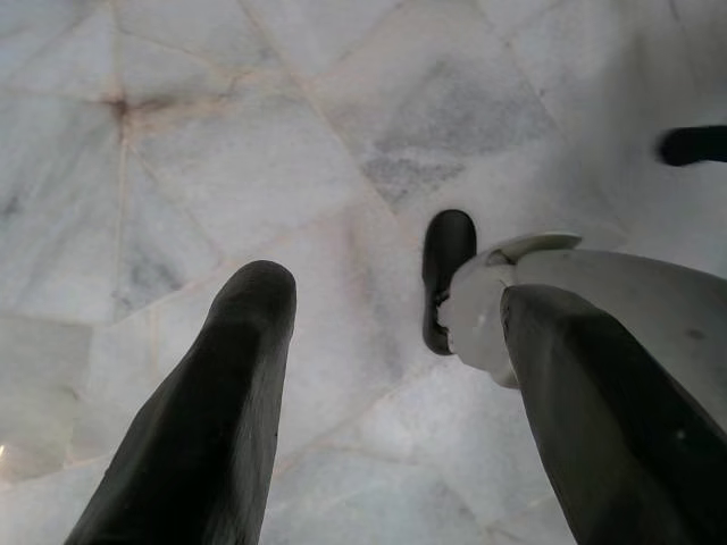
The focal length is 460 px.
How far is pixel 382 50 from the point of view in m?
0.606

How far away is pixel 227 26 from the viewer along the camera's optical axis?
0.613m

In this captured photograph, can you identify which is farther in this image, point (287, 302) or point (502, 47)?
point (502, 47)

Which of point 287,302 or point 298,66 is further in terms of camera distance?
point 298,66

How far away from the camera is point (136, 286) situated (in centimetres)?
64.7

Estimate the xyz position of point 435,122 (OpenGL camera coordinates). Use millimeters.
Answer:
(91, 200, -610)

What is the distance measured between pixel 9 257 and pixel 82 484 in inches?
13.71

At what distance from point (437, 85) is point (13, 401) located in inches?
29.71

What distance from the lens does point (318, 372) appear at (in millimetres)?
643

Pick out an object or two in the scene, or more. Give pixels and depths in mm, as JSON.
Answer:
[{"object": "marble floor", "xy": [228, 149], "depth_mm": 625}]

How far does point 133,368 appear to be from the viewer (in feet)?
2.152

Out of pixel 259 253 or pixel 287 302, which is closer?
pixel 287 302

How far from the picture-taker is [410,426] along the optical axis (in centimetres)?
64.3

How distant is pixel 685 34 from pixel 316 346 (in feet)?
2.094

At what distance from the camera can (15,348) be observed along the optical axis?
663 millimetres

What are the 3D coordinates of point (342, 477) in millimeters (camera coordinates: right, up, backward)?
(-35, -292, -654)

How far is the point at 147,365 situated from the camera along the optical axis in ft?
2.147

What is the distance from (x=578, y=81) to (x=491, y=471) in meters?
0.544
